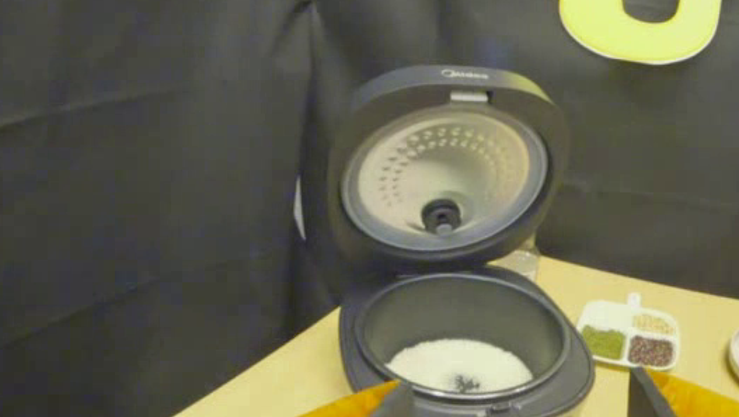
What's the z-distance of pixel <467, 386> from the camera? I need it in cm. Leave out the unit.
47.9
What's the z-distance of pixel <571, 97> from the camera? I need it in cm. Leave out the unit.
74.9
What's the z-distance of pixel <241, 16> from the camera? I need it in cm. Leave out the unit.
83.9
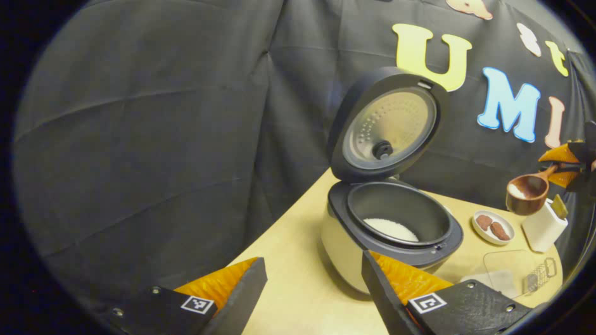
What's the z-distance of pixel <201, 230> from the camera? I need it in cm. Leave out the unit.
74.7
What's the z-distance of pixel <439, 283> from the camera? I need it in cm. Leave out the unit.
7.3
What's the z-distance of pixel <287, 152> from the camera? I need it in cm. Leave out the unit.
94.4
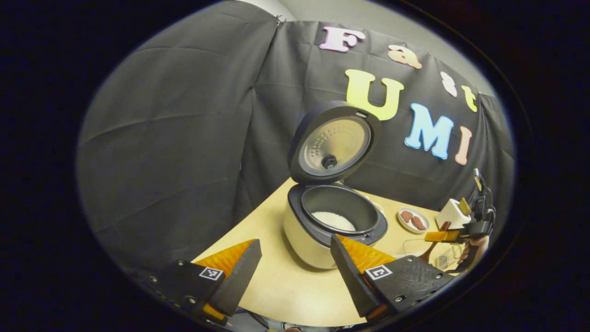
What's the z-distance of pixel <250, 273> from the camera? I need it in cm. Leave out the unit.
9.3
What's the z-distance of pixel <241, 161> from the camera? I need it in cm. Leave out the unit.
93.7
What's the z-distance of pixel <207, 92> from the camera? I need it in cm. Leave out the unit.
51.4
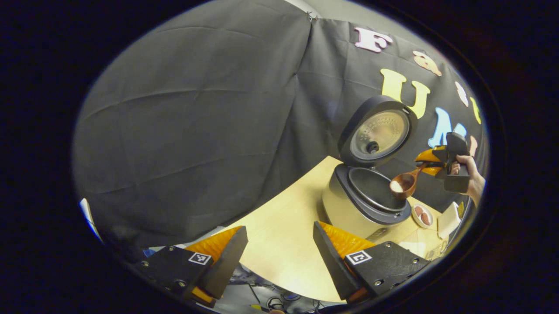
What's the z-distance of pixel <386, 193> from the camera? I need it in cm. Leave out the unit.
36.8
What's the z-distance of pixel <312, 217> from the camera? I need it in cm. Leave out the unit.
39.8
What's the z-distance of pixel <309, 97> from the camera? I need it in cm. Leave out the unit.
81.7
